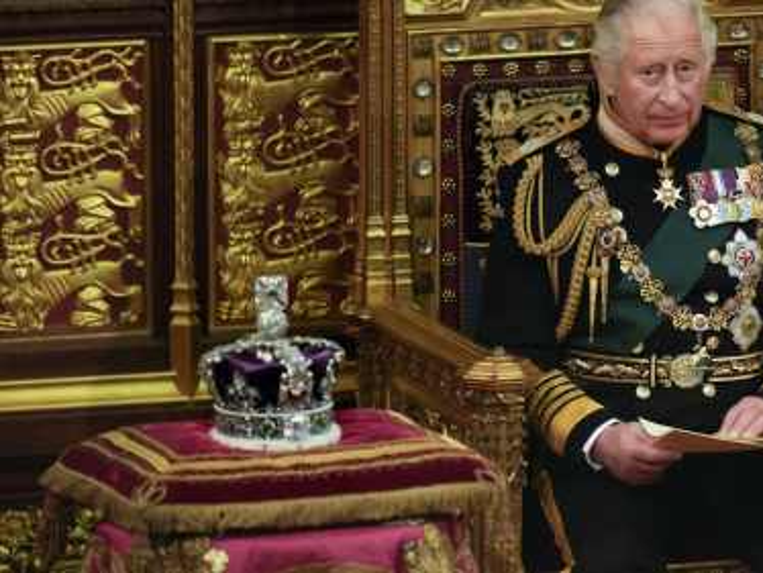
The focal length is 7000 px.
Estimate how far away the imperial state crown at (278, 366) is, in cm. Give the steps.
Edge pixels: (274, 274), (273, 450)
Actual span ~ 33.7 cm
Span in pixels = sqrt((274 - 273)**2 + (450 - 274)**2) = 176 px
Distance from the camera = focal length * actual span / span in pixels = 7000 * 33.7 / 176 = 1340.3 cm
